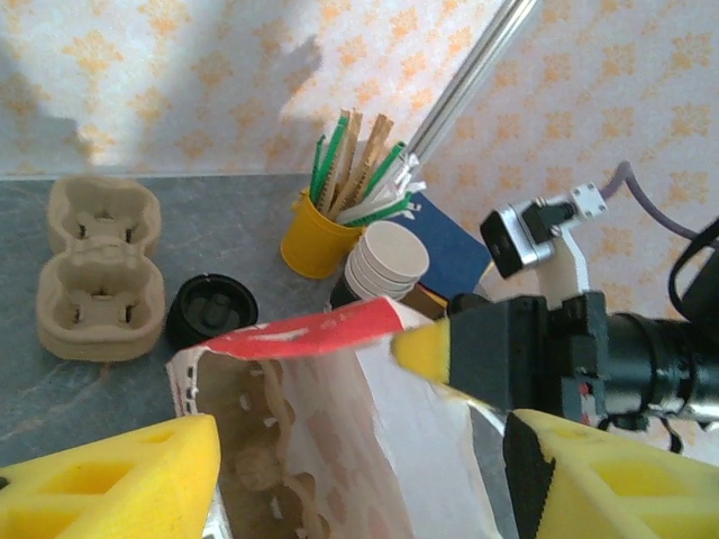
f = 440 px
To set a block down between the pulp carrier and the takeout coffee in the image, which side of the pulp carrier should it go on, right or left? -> right
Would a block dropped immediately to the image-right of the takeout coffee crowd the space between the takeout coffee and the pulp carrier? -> no
